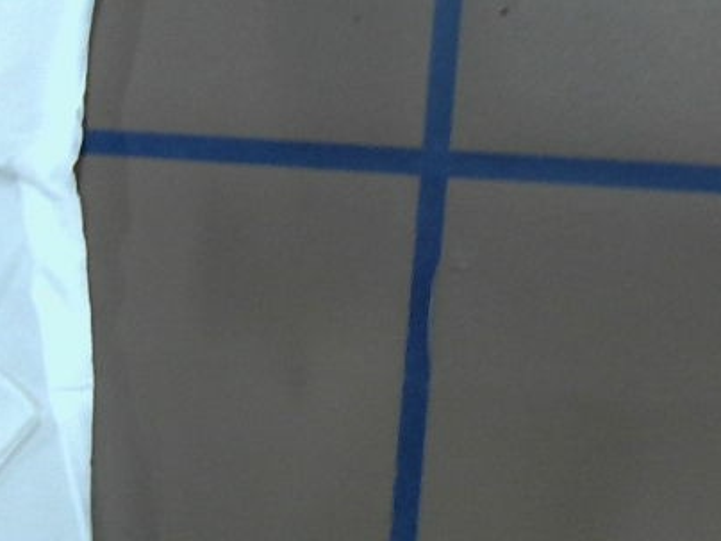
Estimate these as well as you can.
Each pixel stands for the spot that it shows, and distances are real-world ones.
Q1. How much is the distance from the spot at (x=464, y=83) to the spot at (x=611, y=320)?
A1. ~3.9 inches

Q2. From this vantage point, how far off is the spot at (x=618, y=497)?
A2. ~11.0 inches

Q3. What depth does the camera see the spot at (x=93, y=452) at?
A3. ~12.3 inches

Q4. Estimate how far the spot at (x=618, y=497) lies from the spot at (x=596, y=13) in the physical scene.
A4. ~6.8 inches

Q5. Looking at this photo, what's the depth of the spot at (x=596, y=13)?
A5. ~11.6 inches

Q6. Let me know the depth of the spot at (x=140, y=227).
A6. ~12.5 inches

